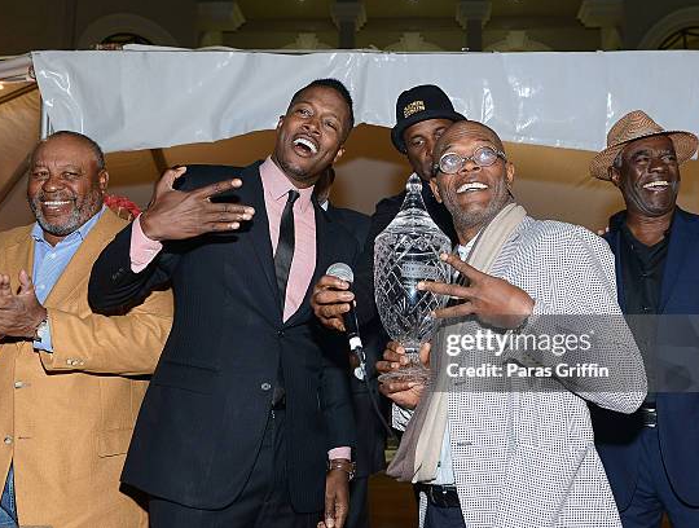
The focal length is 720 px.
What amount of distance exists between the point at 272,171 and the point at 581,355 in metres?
1.26

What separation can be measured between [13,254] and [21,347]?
14.6 inches

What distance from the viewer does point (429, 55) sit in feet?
11.5

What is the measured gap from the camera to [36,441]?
2224 mm

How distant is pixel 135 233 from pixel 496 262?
1004 mm

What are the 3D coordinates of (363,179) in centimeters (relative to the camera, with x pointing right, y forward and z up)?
(8, 440, 52)

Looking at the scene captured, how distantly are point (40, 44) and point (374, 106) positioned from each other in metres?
8.56

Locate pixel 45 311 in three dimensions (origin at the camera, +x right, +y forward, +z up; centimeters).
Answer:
(-90, 217, -14)

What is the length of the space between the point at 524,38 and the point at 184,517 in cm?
1508

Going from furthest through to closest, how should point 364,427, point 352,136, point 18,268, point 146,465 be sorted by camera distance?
point 352,136
point 364,427
point 18,268
point 146,465

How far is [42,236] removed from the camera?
8.37ft

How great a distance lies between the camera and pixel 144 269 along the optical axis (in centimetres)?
207

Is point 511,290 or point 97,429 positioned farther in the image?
point 97,429

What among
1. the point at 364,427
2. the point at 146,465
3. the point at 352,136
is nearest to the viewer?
the point at 146,465

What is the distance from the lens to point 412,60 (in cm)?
351

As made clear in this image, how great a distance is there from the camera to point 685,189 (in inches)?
153

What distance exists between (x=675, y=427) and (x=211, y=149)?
116 inches

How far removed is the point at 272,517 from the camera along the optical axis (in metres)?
2.13

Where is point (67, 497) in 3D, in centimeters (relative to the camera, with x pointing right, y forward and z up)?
(-85, 220, -70)

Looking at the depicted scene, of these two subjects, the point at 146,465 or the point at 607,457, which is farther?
the point at 607,457

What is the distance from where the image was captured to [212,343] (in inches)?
83.3

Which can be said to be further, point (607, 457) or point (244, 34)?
point (244, 34)

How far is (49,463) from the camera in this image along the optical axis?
2.21 metres
